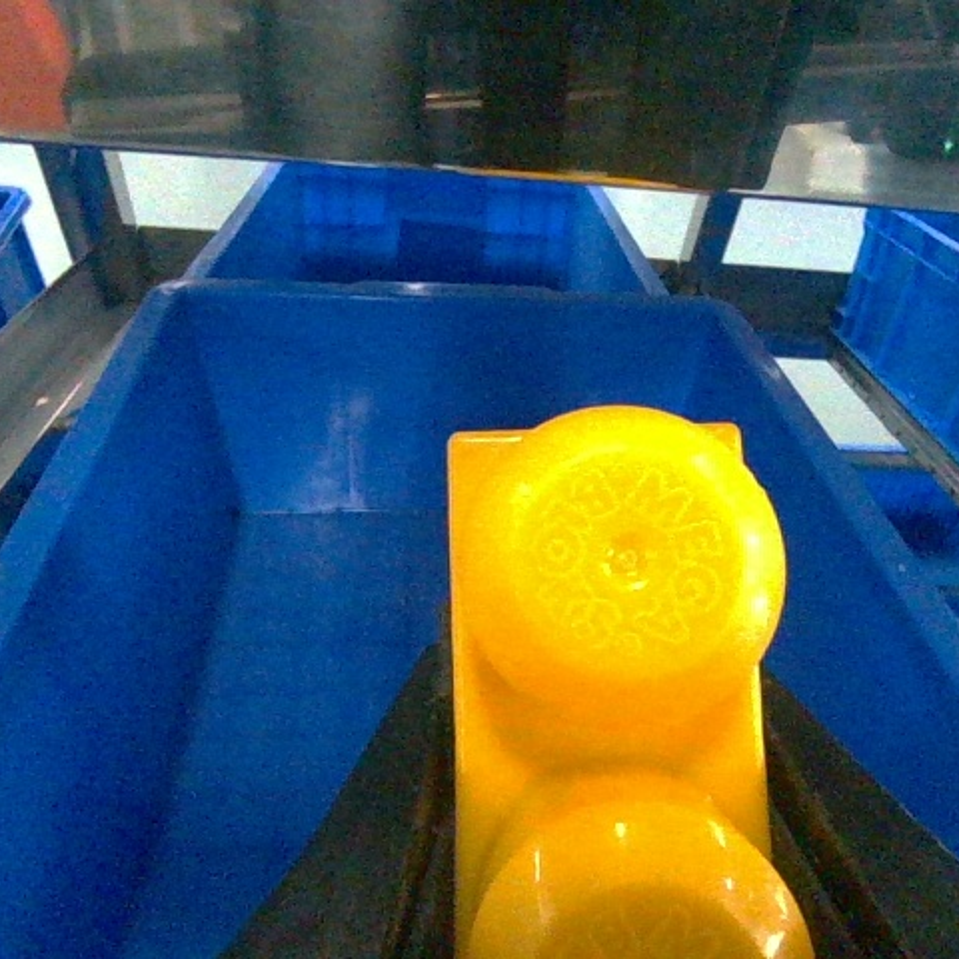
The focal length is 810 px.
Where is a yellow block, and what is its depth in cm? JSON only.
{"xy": [612, 658], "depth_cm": 6.6}
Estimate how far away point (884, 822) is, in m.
0.066
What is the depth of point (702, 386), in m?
0.524
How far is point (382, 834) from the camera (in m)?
0.064
